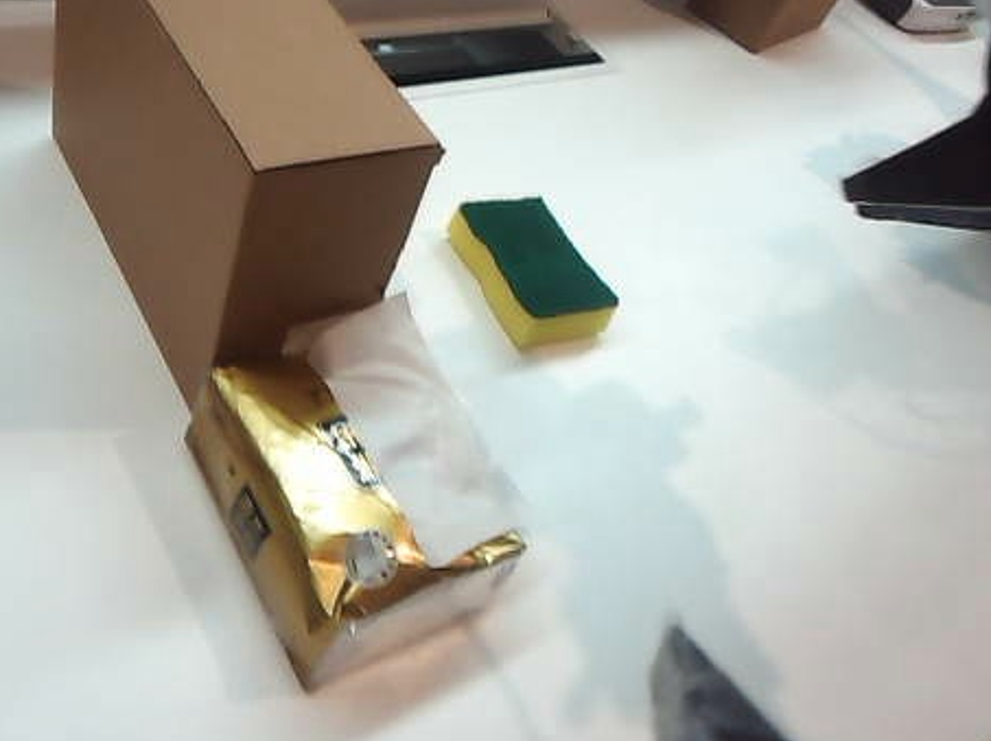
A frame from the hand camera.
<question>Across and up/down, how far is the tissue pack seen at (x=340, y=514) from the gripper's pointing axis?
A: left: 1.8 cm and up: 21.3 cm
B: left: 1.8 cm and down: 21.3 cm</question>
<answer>B</answer>
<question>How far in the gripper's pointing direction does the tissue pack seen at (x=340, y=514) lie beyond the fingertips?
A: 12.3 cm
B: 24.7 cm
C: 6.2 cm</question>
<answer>B</answer>
